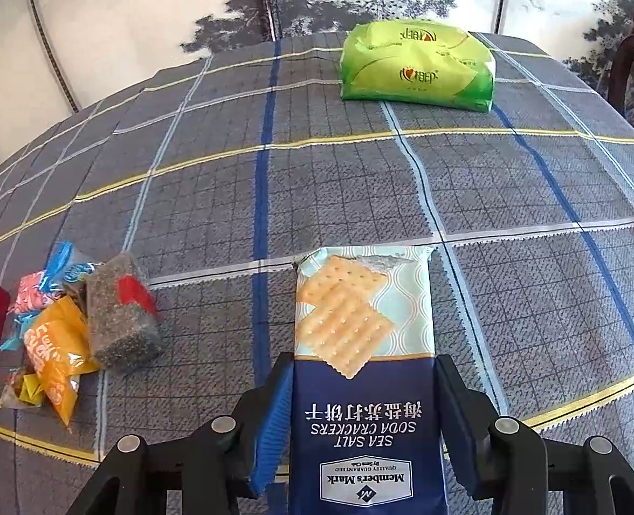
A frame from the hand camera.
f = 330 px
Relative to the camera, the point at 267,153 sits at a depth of 0.24 meters.
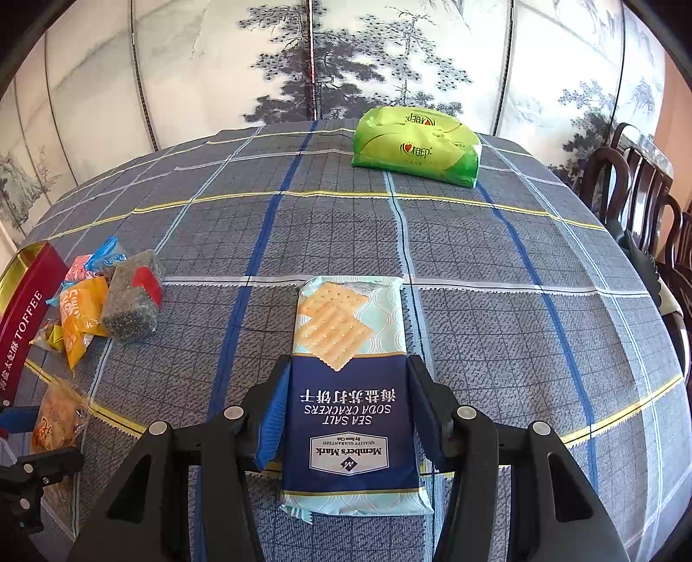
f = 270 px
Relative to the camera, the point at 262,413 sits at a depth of 0.08 meters.
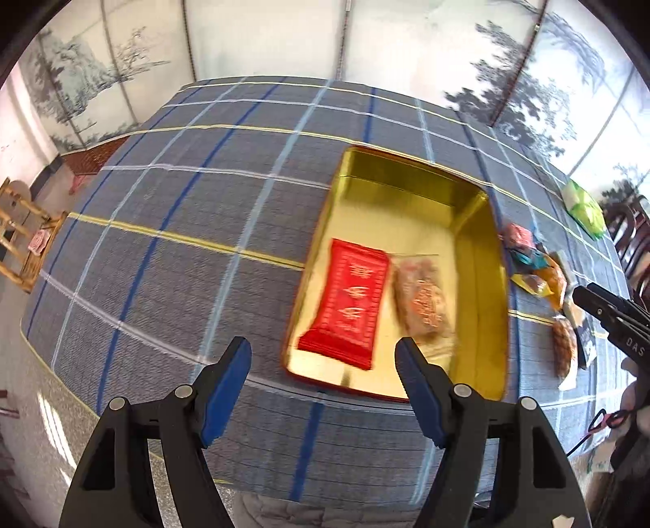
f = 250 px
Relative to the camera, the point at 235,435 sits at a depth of 0.16 meters.
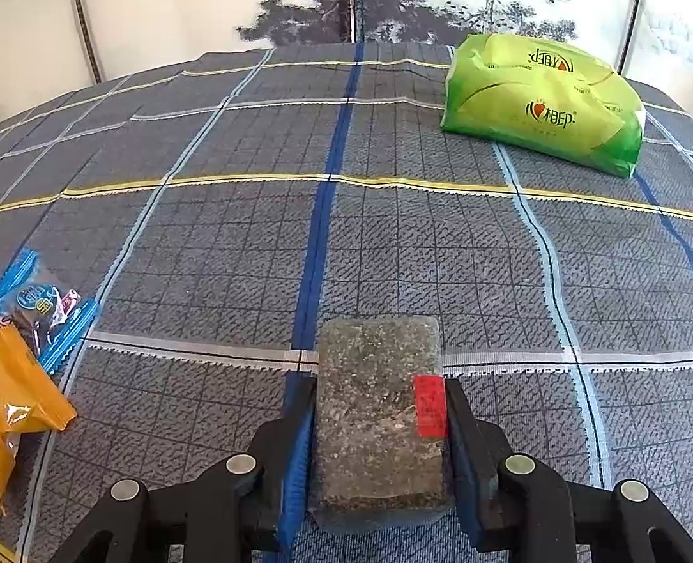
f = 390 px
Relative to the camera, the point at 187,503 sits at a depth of 0.07 meters.
